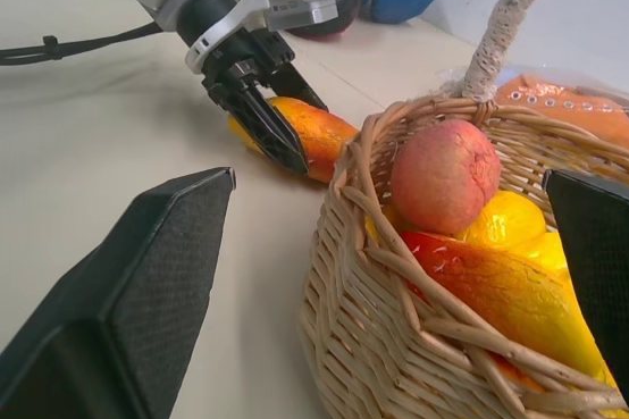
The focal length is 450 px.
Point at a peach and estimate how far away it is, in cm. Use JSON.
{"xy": [445, 174], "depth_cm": 23.5}
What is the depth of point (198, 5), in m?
0.310
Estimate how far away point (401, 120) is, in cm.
24.9
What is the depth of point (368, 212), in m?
0.162
